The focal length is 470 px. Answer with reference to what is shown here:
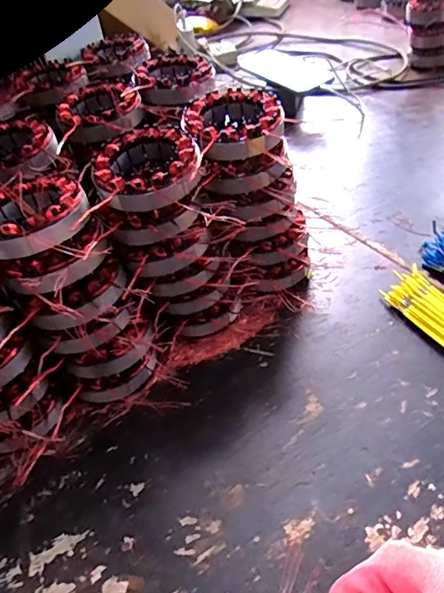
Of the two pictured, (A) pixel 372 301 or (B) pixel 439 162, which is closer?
(A) pixel 372 301

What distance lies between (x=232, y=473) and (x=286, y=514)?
52 mm

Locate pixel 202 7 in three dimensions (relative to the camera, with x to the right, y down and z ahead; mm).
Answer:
(-55, -805, 1321)

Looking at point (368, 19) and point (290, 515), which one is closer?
point (290, 515)

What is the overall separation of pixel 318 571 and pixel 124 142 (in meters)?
0.358

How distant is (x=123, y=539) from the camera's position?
0.351m

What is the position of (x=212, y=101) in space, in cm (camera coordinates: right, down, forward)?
(-0.9, -17.8, 43.4)

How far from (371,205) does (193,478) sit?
1.344ft

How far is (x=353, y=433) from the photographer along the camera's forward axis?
15.31 inches

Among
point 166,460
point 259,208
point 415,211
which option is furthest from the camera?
point 415,211

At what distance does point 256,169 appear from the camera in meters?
0.418

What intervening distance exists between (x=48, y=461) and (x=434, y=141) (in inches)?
26.48

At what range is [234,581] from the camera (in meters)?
0.320

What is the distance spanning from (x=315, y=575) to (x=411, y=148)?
0.602m

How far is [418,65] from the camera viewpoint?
900mm

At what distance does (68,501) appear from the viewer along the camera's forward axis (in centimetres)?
37.9

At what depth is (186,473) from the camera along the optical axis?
0.384m

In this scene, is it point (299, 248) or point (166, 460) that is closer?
point (166, 460)

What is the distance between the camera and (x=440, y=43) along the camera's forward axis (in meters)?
0.858

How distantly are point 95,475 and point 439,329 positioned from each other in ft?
1.085

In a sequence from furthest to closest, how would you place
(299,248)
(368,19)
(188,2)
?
(188,2), (368,19), (299,248)

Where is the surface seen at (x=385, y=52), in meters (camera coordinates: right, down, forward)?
(0.344, -0.513, 0.996)

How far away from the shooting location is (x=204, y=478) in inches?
14.91
